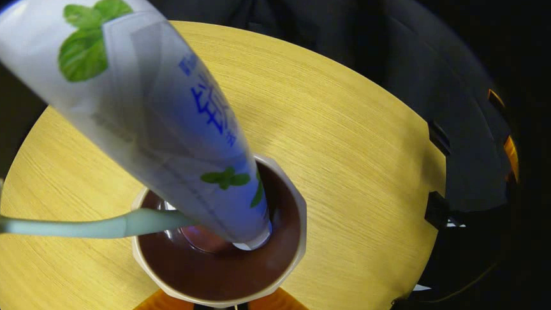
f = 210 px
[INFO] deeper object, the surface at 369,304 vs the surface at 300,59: the surface at 300,59
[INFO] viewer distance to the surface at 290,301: 7.5cm
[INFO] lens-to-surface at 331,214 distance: 21.4cm
